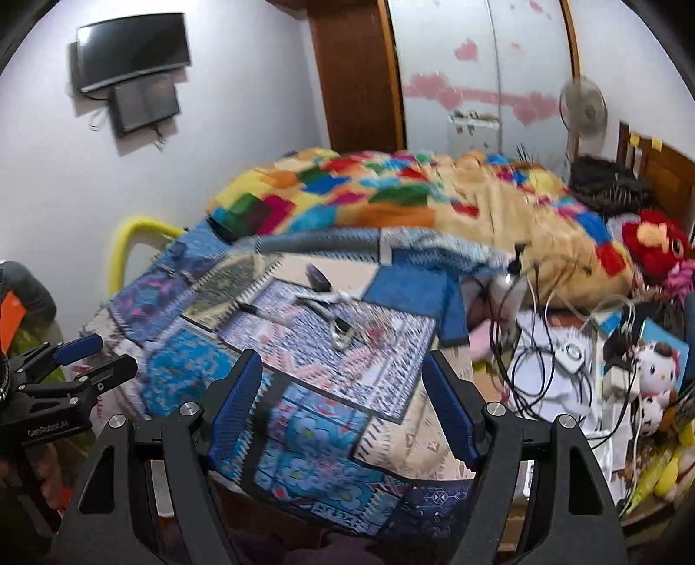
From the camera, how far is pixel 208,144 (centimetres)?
Roughly 134.7 cm.
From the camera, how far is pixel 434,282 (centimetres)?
Roughly 43.3 cm.
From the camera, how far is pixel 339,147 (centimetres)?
Roughly 263.6 cm.
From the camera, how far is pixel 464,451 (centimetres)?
Roughly 6.4 cm.
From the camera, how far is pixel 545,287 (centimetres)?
Roughly 41.9 cm.
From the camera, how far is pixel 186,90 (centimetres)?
Roughly 105.2 cm.
